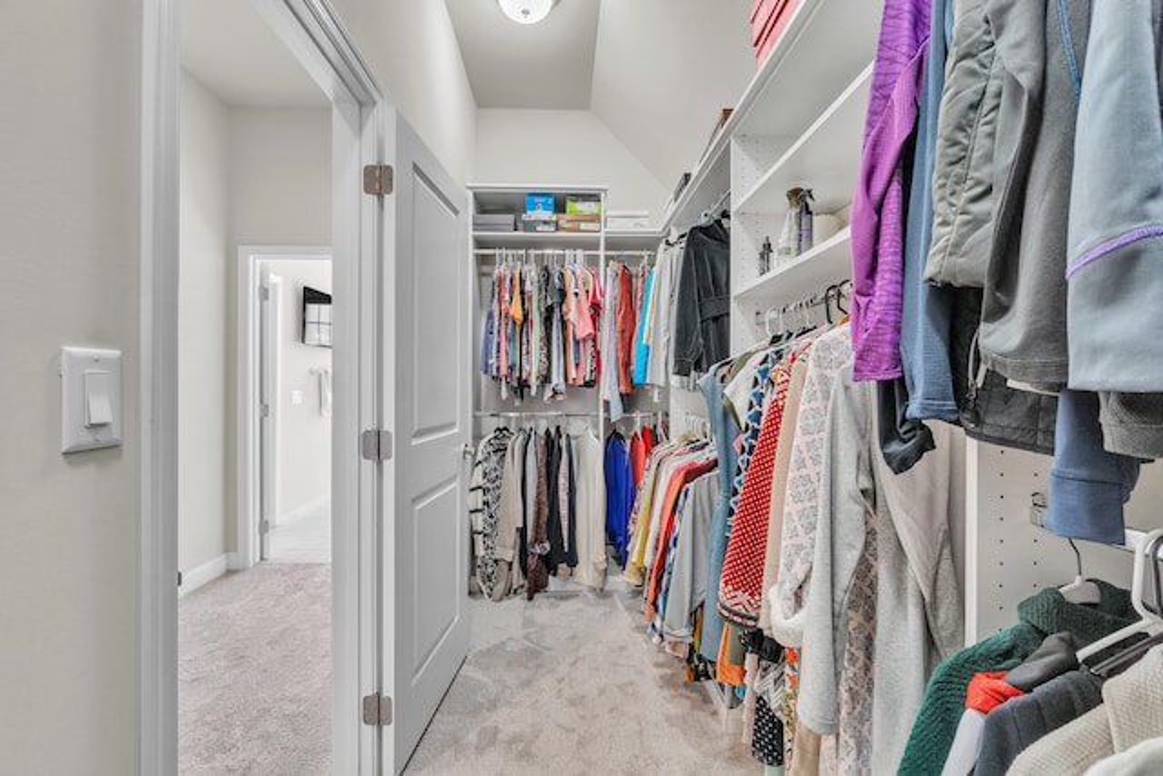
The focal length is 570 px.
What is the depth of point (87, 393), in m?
0.663
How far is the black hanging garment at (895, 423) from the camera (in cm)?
76.1
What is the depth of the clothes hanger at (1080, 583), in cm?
72.7
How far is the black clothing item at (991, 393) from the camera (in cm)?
64.6
